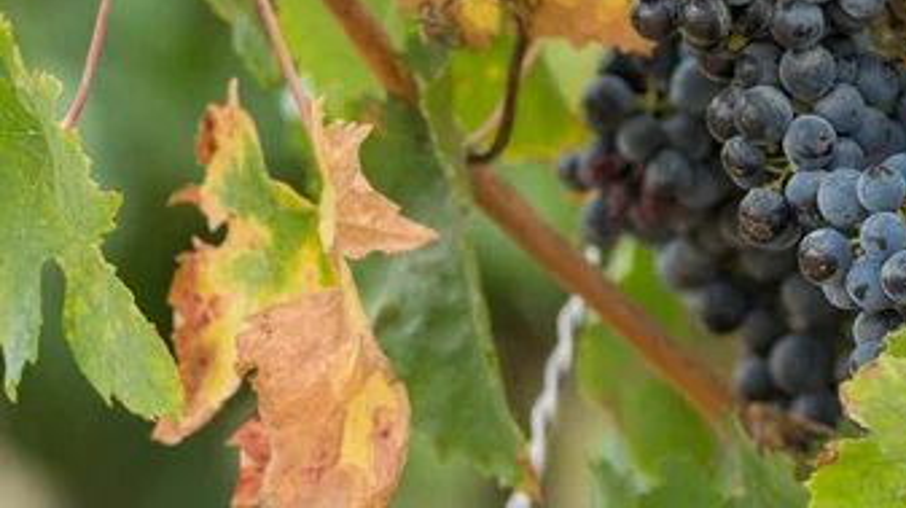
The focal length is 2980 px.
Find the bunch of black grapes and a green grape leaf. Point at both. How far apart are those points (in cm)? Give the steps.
Bunch of black grapes: pixel (703, 229), depth: about 83.9 cm
Green grape leaf: pixel (439, 294), depth: about 81.9 cm
Offset across the image: about 7.3 cm
Depth offset = 83.9 - 81.9 = 2.0 cm
Straight-line distance = sqrt(offset across the image^2 + depth offset^2) = sqrt(7.3^2 + 2.0^2) = 7.6 cm
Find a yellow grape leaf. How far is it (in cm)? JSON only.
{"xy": [237, 262], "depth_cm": 76.0}
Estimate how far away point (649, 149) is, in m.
0.826
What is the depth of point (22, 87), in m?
0.705
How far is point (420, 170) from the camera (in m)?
0.835
